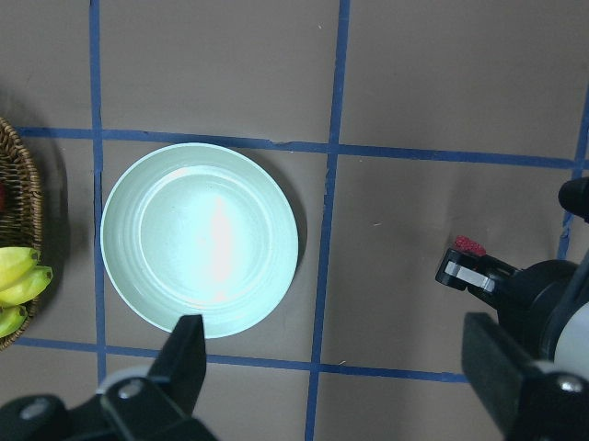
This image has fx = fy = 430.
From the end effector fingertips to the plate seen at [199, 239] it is 306 millimetres.
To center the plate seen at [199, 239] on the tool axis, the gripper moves 123 millimetres to the left and 40 millimetres down.
